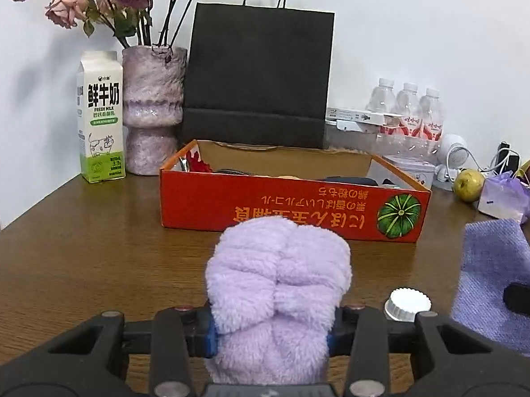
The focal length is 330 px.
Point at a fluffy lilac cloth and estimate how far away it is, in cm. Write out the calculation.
Pixel: (278, 277)
Edge pixels: (209, 300), (340, 300)
Apparent span = 340 − 209 = 131 px
Actual span ≈ 4.6 cm
Depth = focal length × actual span ÷ apparent span = 330 × 4.6 ÷ 131 = 11.6 cm
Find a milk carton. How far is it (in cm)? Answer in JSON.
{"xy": [99, 77], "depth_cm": 47.2}
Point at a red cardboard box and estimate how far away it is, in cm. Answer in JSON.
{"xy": [196, 200], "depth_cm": 36.7}
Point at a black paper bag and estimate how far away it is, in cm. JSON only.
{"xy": [258, 64], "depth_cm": 53.9}
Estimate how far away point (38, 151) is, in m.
0.65
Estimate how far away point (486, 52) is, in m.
0.65
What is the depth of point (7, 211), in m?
0.69
